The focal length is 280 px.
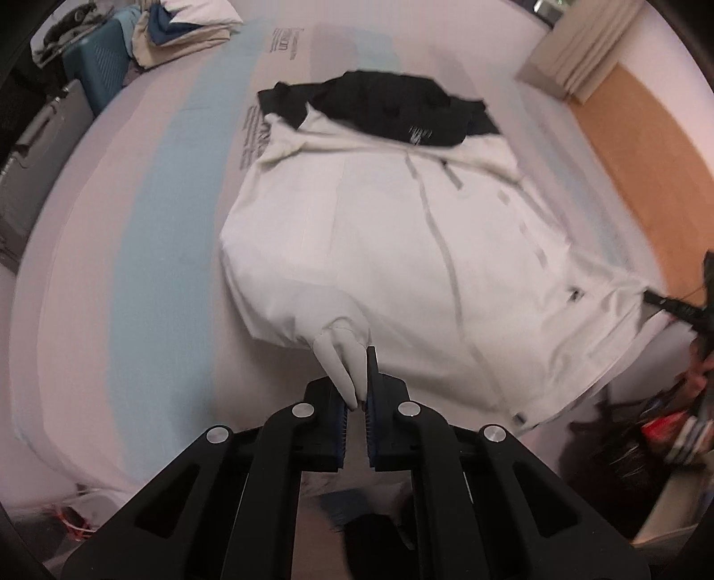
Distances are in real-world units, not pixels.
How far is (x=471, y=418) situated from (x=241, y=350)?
12.94 inches

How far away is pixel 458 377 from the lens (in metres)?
0.333

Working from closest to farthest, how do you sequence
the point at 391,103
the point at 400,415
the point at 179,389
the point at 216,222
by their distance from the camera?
1. the point at 400,415
2. the point at 179,389
3. the point at 216,222
4. the point at 391,103

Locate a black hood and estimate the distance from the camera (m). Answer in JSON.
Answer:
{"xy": [393, 106], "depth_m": 0.416}

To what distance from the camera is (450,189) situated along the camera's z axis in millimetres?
464

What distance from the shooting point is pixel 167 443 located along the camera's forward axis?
8.32 inches

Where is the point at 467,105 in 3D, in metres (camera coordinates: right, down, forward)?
(0.250, -0.431, 0.475)

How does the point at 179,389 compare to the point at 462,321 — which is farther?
the point at 462,321

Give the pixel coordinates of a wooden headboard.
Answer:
(646, 147)

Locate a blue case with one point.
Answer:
(96,67)

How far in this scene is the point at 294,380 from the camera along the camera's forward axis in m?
0.272

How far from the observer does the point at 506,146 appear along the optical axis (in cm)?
50.2

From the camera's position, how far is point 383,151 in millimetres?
461

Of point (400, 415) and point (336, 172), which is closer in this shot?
point (400, 415)

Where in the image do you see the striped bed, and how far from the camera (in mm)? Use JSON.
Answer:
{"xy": [147, 249], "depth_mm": 278}

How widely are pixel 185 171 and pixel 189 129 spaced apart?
0.138 meters

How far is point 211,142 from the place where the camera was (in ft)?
1.235

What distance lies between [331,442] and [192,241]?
33.2cm

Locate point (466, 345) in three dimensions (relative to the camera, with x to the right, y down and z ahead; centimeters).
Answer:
(14.6, 7.0, 34.3)

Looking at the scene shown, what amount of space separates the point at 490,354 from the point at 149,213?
54.0cm

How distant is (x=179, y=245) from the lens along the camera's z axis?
0.294 metres

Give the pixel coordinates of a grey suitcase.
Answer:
[31, 156]

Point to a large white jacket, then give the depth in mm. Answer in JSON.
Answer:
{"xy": [401, 249], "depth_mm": 373}
